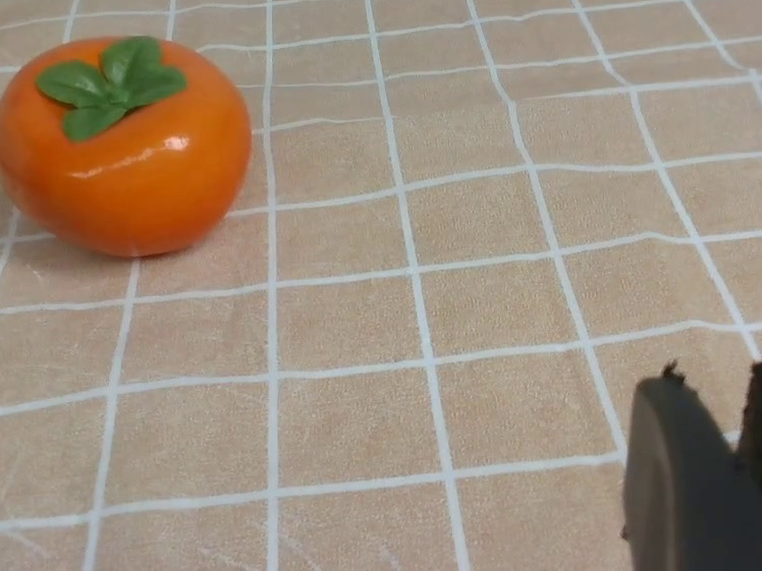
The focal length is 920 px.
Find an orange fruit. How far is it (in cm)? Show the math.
Position in the image: (122, 124)
Edge pixels: (122, 38), (122, 255)
Size in pixels = 255 - 38 = 217 px
True size ≈ 7.6 cm
Depth = focal length × true size / size in pixels = 920 × 7.6 / 217 = 32.2 cm
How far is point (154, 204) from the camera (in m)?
0.295
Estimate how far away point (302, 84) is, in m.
0.397
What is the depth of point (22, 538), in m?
0.249
